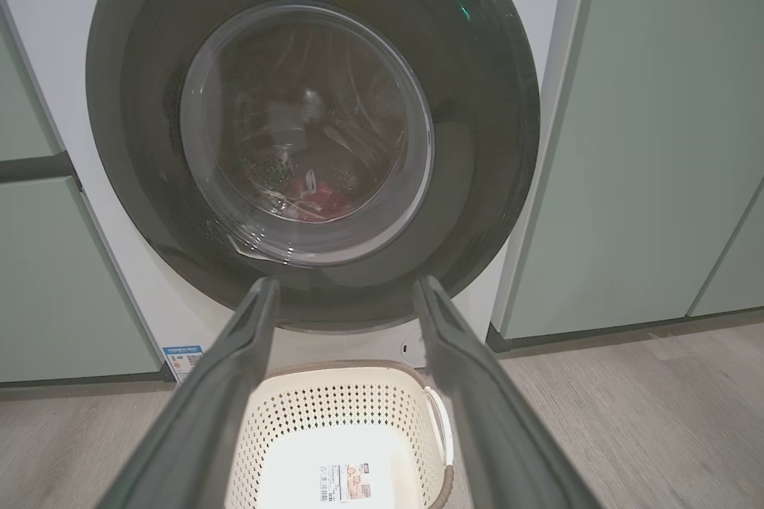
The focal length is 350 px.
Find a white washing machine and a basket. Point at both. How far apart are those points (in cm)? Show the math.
White washing machine: pixel (299, 135), depth ~ 46.3 cm
Basket: pixel (346, 430), depth ~ 60.7 cm
Gap across the image ~ 47.5 cm
Depth gap = 60.7 - 46.3 = 14.4 cm
Distance = sqrt(gap across the image**2 + depth gap**2) = sqrt(47.5**2 + 14.4**2) = 49.6 cm
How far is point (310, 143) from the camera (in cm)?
47.1
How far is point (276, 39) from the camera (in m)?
0.39
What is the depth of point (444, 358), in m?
0.08
